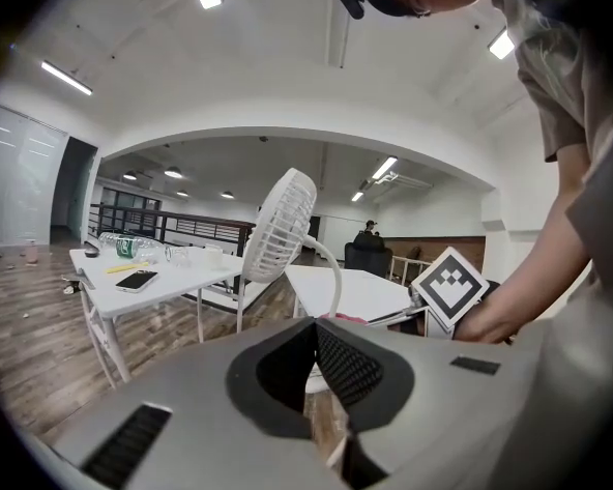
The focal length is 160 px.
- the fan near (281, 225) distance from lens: 131 millimeters
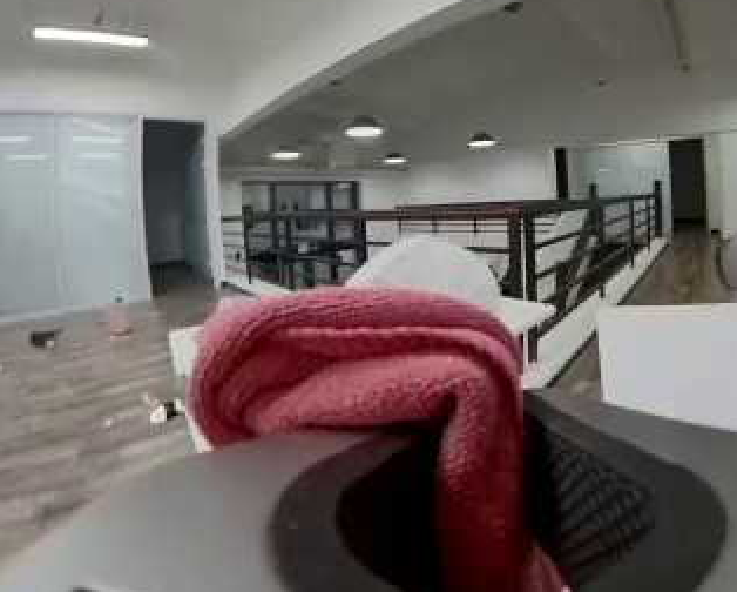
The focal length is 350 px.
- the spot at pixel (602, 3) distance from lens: 2416 millimeters
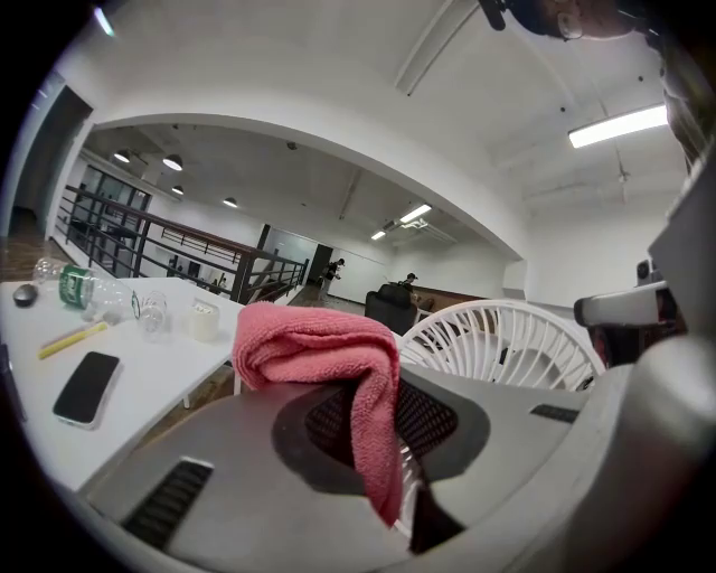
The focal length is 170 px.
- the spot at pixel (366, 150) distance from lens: 1337 millimeters
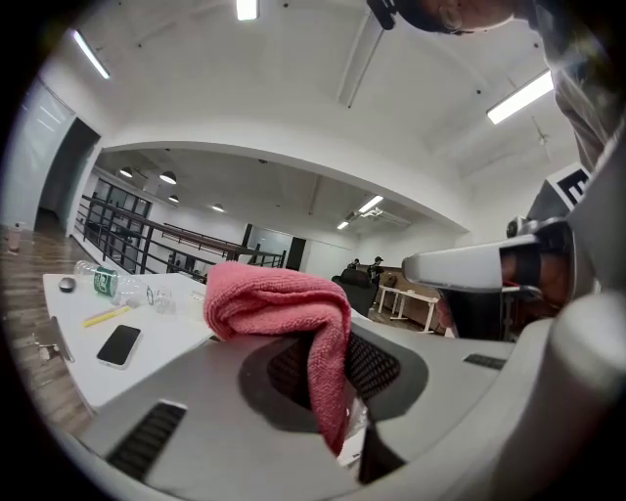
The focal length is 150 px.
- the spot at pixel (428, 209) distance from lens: 1859 millimeters
